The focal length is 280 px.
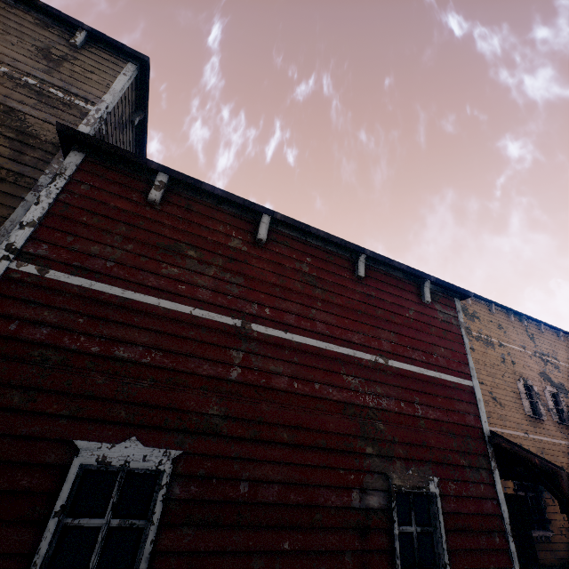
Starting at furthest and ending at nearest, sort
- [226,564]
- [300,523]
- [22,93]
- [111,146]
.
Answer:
[22,93] > [111,146] > [300,523] > [226,564]

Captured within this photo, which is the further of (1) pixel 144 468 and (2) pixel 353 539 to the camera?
(2) pixel 353 539

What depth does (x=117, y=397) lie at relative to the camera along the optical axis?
3.19 meters

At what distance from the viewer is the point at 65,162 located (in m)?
4.06

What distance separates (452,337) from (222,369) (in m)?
4.99

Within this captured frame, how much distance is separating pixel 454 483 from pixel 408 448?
1.02m

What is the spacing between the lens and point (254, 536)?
3.20m

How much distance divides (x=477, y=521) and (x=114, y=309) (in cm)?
630

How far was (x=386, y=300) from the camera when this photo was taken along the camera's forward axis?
5723 millimetres

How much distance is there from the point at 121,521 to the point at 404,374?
4.46m

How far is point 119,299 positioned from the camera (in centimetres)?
363

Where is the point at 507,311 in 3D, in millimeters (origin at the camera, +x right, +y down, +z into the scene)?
(11901, 1449, 15203)

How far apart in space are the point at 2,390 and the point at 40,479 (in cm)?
94

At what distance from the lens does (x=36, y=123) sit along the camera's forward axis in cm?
514

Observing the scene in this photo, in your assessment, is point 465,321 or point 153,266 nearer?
point 153,266

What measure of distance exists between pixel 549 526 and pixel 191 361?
48.4ft

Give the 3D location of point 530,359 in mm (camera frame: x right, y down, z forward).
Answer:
(12340, 3771, 14281)

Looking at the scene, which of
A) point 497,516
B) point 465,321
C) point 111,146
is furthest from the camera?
point 465,321

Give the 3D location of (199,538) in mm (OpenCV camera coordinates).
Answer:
(-893, 2670, 2992)

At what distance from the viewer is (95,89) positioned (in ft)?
19.7

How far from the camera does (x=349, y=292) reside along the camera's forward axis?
17.7ft

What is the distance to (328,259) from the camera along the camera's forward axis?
5.52m

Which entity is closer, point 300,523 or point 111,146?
point 300,523
